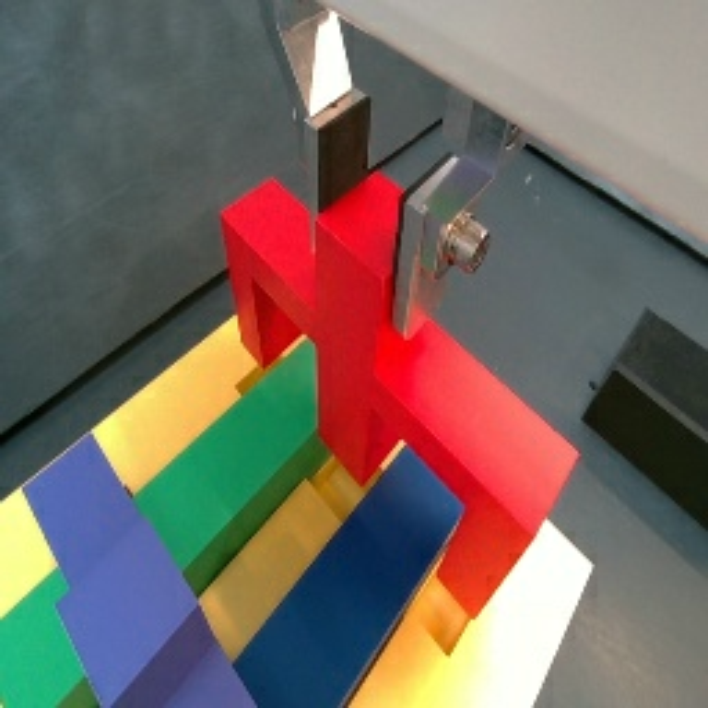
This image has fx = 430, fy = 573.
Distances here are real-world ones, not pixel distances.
measured distance pixel (181,380) to pixel (244,261) = 10 centimeters
closest between pixel (277,643) and pixel (540,501) = Pixel (540,501)
pixel (181,380)-pixel (244,261) closer to camera = Pixel (244,261)
pixel (380,524) depth = 20 centimeters
pixel (70,78) depth estimate = 31 centimeters
distance camera to pixel (73,374) = 31 centimeters
